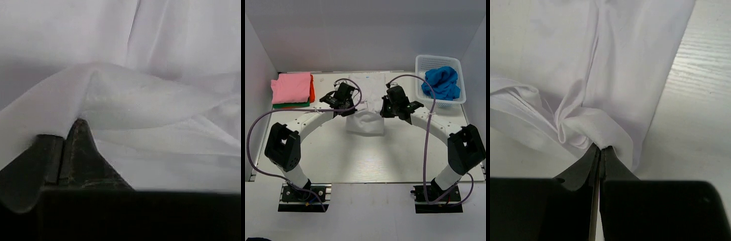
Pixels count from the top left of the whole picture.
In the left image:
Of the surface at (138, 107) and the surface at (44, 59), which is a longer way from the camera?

The surface at (44, 59).

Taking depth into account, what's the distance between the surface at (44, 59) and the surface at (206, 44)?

Approx. 12.6 centimetres.

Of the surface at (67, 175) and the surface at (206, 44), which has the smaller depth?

The surface at (67, 175).

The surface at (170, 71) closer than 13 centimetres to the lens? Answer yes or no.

No.

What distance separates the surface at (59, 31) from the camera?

Approx. 24.6 centimetres.

